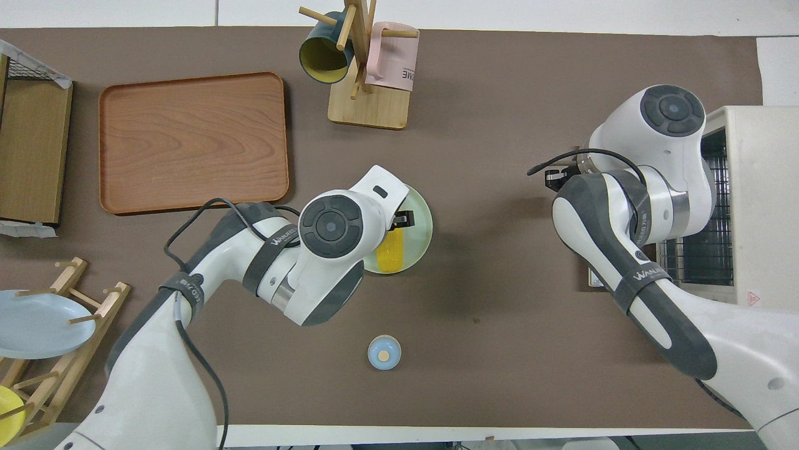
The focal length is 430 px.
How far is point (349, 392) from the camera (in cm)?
81.9
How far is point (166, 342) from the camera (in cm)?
39.9
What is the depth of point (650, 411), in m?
0.819
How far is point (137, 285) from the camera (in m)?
0.838
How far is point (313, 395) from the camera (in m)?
0.818
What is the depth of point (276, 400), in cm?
82.0
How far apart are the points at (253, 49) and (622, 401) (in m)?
1.013
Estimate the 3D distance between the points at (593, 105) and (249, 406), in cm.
90.7
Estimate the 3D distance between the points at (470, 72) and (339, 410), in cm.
72.1
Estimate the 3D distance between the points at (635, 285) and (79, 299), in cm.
94.8
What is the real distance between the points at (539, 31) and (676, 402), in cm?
78.3
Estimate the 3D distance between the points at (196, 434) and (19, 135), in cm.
83.8
